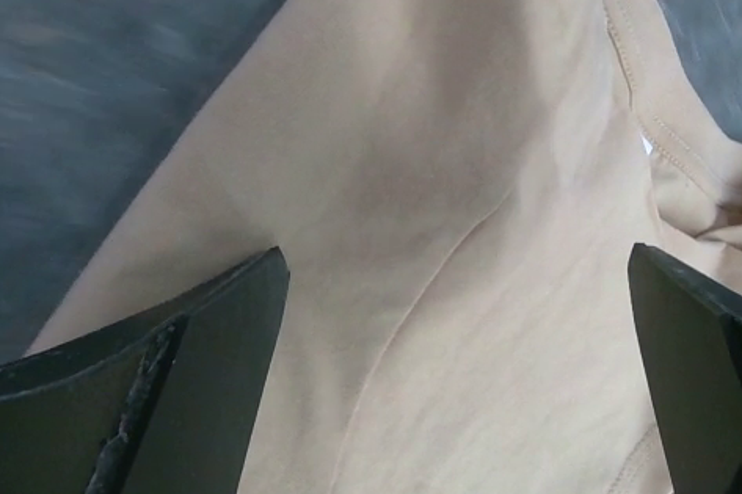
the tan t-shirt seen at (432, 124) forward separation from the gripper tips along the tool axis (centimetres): 3.7
